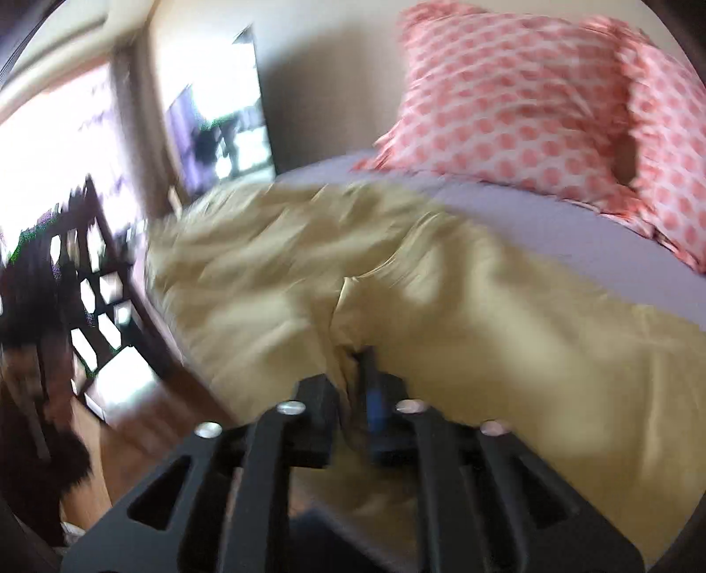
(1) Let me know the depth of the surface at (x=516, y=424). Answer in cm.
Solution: 9.8cm.
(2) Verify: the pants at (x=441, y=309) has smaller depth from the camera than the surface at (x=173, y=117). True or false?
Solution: True.
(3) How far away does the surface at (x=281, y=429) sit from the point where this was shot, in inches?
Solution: 2.7in.
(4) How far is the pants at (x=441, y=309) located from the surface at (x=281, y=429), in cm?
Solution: 12.4cm.
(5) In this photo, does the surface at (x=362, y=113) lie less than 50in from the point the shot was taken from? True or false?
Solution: True.
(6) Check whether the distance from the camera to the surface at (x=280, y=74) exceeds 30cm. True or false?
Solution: True.
